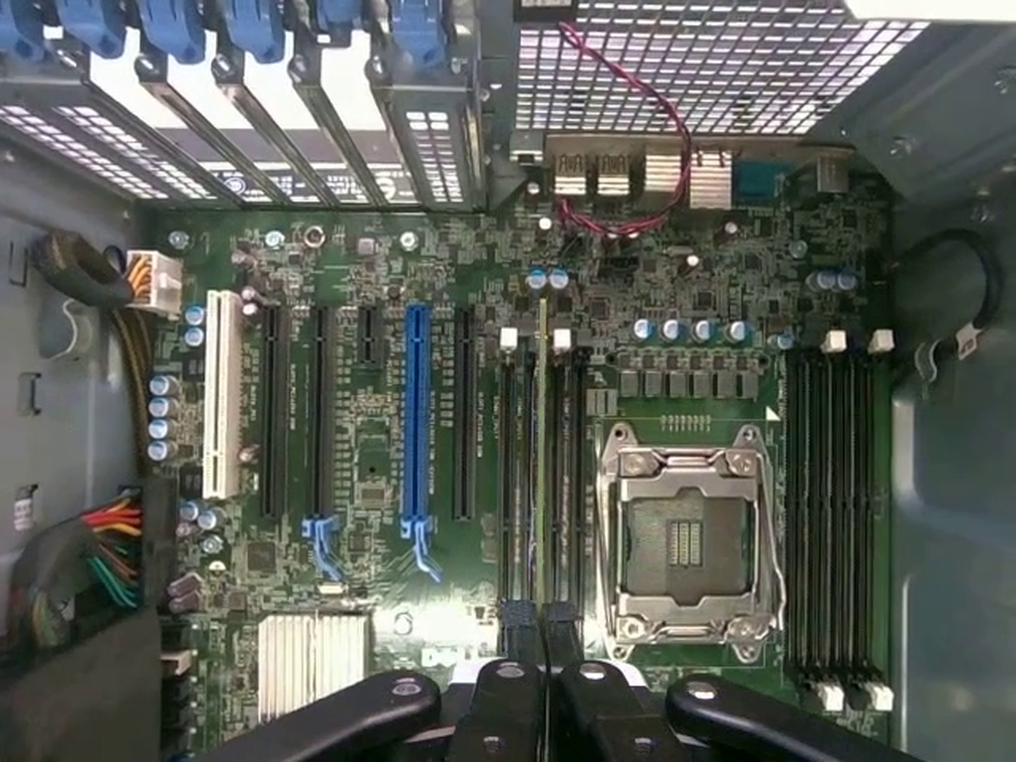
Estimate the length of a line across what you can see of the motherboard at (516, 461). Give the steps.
True span ≈ 31.6 cm
Opposite edges: (161, 467), (888, 456)
Span in pixels = sqrt((888 - 161)^2 + (467 - 456)^2) = 727 px
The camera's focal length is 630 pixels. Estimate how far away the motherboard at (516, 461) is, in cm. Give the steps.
Distance from the camera = focal length * true span / span in pixels = 630 * 31.6 / 727 = 27.4 cm
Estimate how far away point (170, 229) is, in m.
0.271
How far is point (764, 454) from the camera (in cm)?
27.0
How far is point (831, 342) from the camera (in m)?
0.254
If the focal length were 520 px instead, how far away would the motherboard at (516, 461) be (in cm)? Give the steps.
Distance from the camera = focal length * true span / span in pixels = 520 * 31.6 / 727 = 22.6 cm
